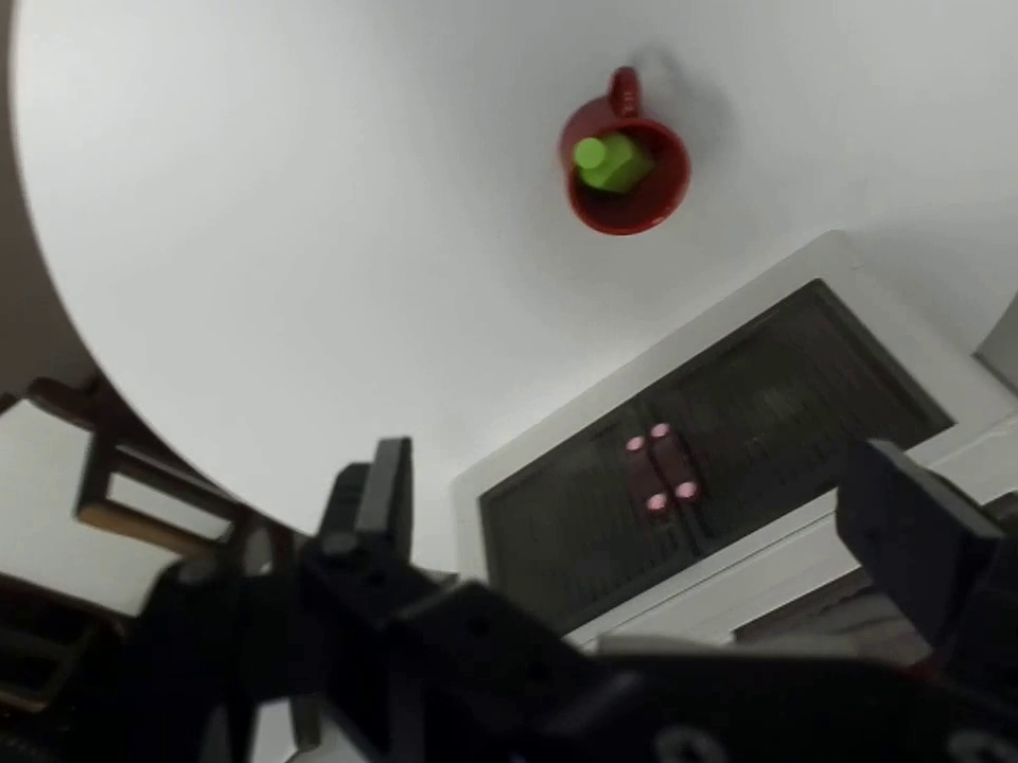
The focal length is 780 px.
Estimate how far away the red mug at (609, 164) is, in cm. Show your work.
True size ≈ 8.6 cm
Edges: (567, 193), (667, 127)
Apparent size = √((667 - 567)² + (193 - 127)²) = 120 px
Depth = focal length × true size / apparent size = 780 × 8.6 / 120 = 55.9 cm
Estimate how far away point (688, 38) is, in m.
0.610
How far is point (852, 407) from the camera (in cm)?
57.3
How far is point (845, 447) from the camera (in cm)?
55.6
